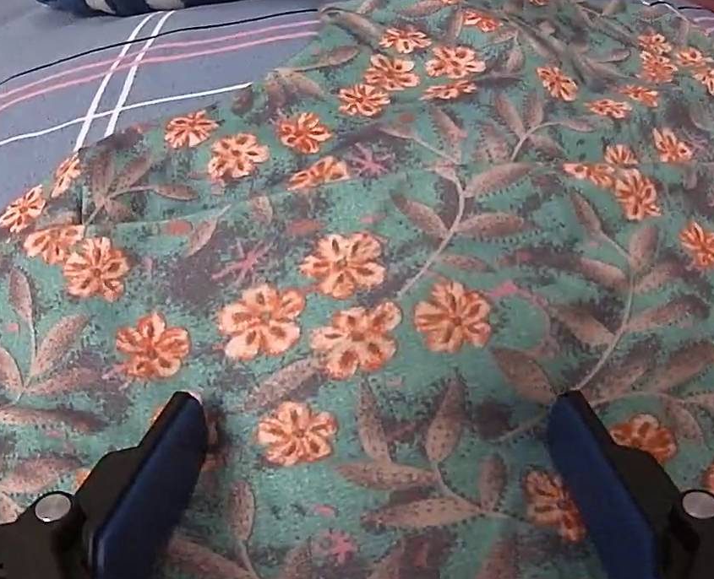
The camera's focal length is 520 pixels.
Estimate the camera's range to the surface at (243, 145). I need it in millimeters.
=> approx. 160 millimeters
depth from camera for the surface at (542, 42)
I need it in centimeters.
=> approx. 19.0 centimeters
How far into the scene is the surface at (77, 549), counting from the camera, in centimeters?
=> approx. 6.6 centimeters
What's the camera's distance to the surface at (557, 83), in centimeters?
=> approx. 17.5 centimeters
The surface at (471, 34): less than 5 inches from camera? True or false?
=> false
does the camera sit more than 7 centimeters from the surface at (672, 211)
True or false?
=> true
